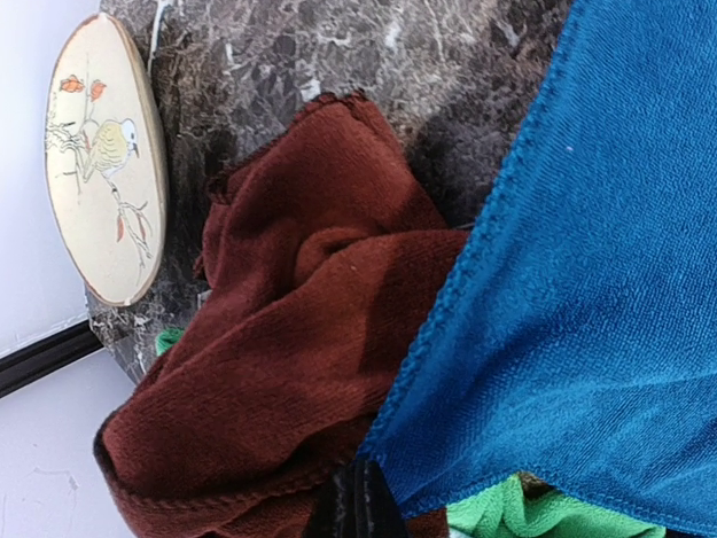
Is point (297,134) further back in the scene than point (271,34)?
No.
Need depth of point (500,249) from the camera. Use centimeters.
About 9.9 cm.
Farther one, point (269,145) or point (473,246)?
Point (269,145) is further away.
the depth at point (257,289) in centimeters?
13.1 cm from the camera.
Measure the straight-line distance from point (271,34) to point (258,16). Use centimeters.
That's roughly 1.3 cm.
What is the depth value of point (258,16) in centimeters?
Point (258,16) sits about 14.4 cm away.
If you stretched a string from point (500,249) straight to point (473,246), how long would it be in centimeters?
About 1.0 cm.
